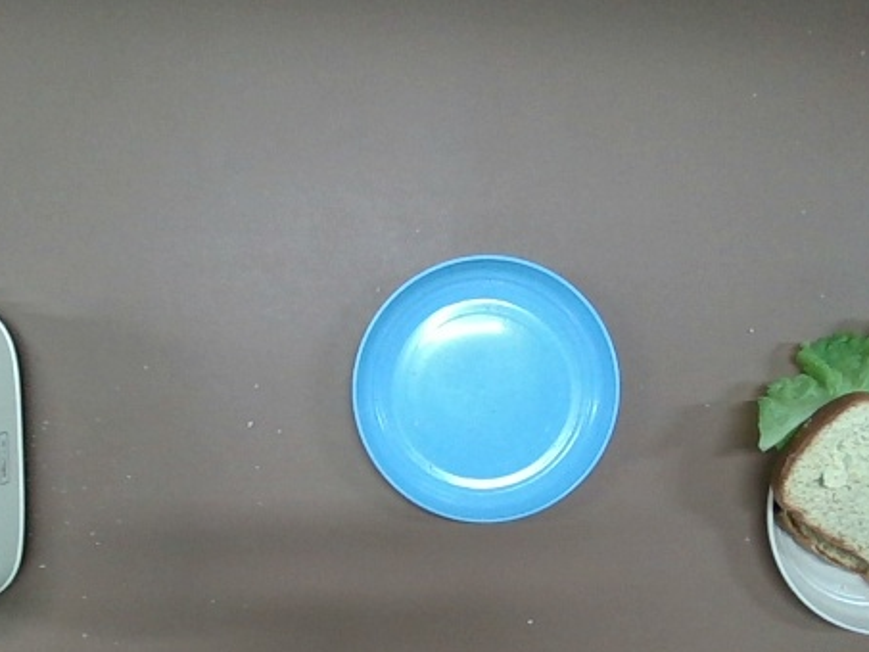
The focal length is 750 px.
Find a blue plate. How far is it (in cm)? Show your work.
Position in the image: (486, 386)
Opposite edges: (353, 388), (618, 388)
Apparent span = 618 - 353 = 265 px
True span ≈ 19.9 cm
Distance = focal length * true span / apparent span = 750 * 19.9 / 265 = 56.3 cm
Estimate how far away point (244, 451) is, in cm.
57.7
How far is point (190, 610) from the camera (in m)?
0.586
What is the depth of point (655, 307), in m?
0.574
